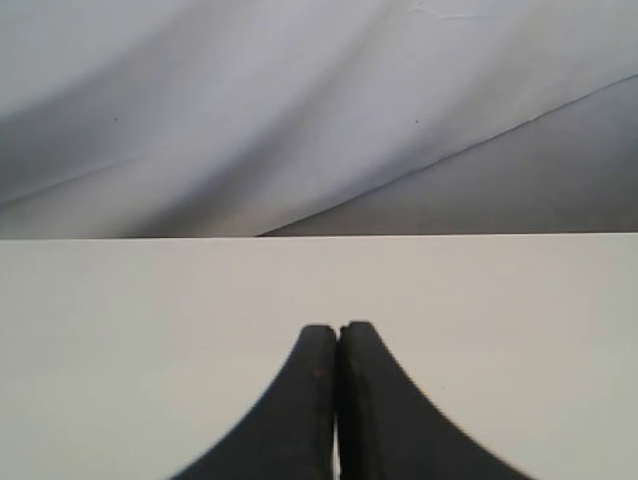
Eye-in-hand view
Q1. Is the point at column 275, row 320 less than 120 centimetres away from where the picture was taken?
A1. yes

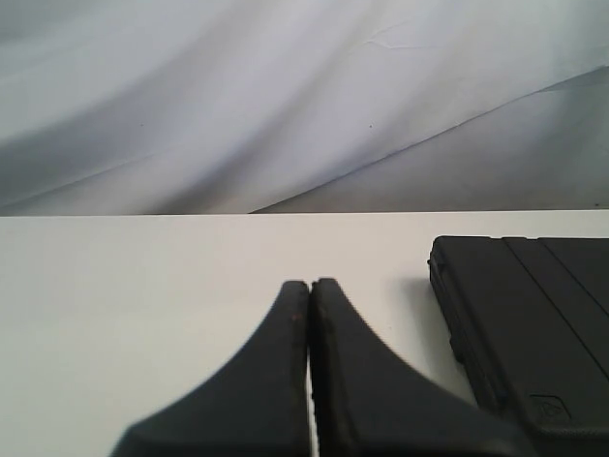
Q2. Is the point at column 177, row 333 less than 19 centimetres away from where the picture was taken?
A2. no

